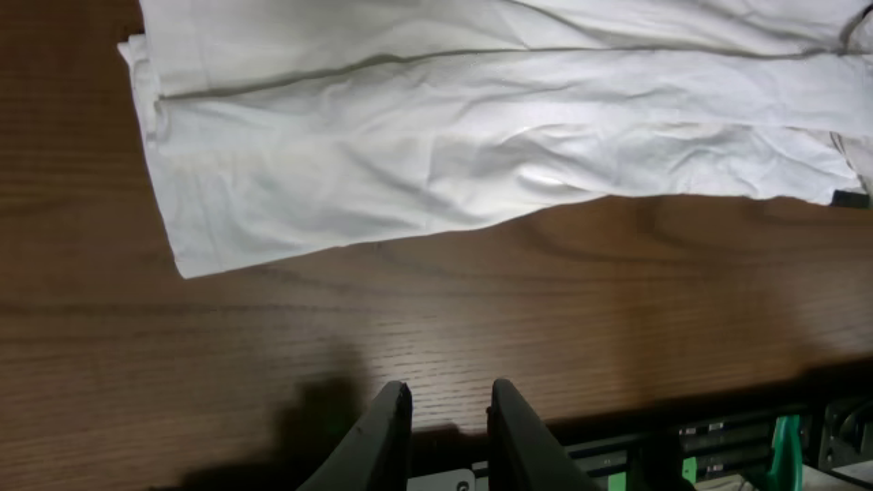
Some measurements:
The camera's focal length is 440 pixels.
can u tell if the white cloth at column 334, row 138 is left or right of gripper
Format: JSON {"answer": "left"}
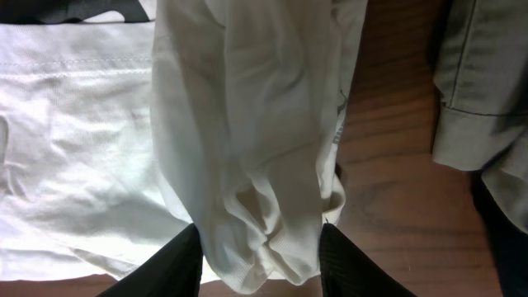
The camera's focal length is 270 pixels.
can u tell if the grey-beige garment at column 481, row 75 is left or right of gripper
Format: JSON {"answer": "right"}
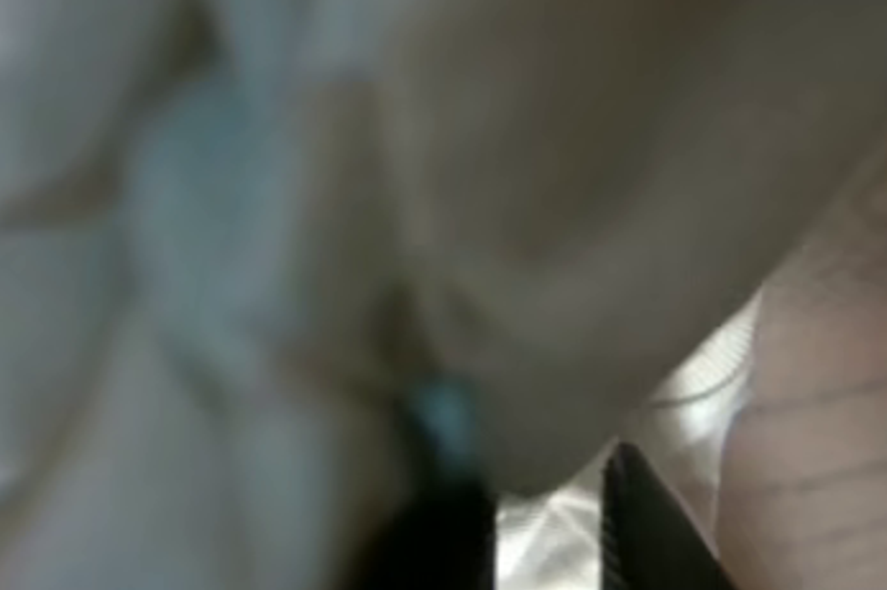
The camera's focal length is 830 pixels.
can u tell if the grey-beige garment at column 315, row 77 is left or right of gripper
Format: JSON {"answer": "left"}
